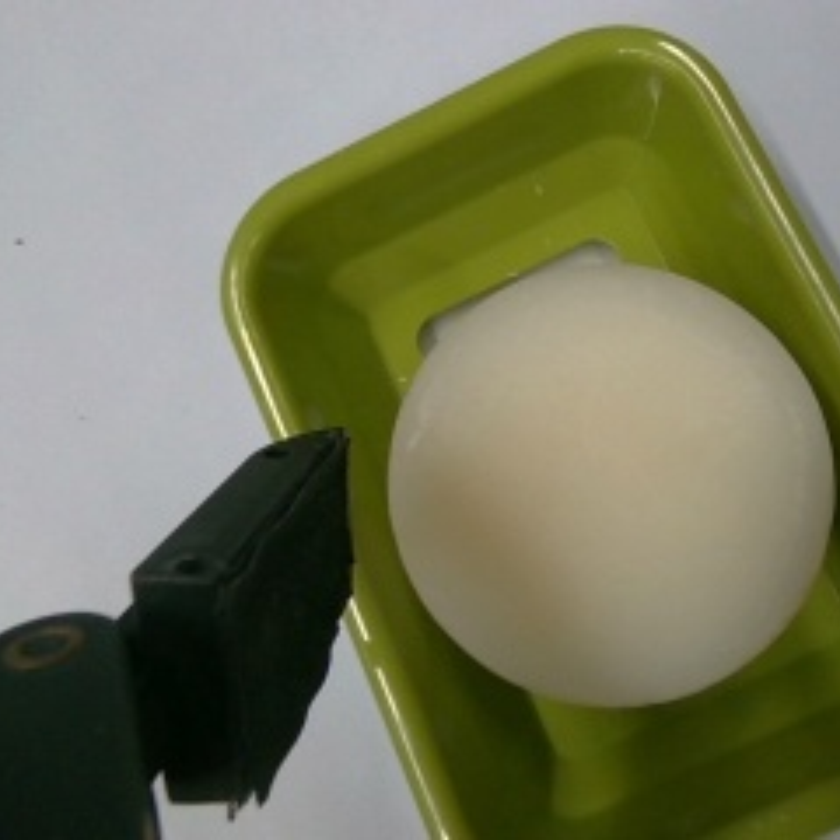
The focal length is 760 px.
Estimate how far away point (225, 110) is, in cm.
17.0
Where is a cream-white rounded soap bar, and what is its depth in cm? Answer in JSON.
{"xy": [610, 484], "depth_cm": 10.3}
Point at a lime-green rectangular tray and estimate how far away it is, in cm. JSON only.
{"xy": [589, 148], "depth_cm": 13.8}
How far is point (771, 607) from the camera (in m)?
0.101
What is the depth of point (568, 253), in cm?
14.5
